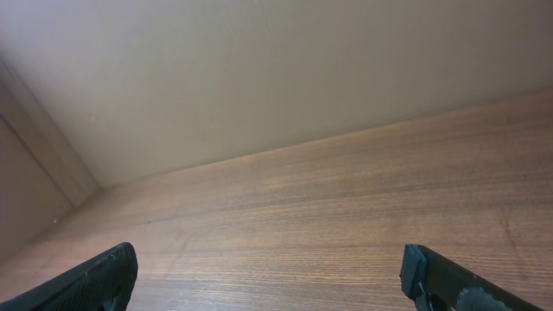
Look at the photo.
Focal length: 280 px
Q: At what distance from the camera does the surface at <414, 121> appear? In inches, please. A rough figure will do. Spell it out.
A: Twenty-two inches
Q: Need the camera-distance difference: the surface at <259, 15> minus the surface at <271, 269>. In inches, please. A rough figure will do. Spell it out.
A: Eight inches
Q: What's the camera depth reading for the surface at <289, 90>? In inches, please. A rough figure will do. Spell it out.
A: Twenty-five inches
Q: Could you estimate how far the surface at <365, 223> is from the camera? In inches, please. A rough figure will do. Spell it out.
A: Fourteen inches
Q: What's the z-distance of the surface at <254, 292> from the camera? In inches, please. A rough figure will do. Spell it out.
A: Thirteen inches
